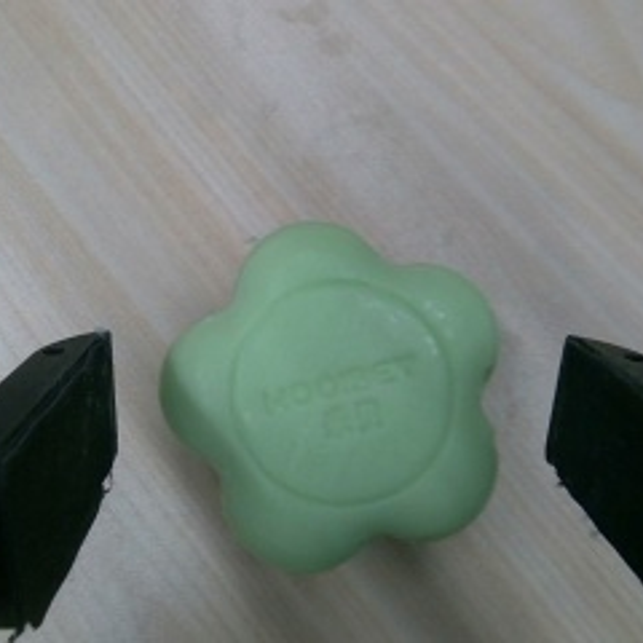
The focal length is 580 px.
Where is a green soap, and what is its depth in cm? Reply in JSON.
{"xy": [325, 379], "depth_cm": 10.1}
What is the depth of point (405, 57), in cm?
14.6
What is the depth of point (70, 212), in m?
0.141
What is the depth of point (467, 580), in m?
0.132
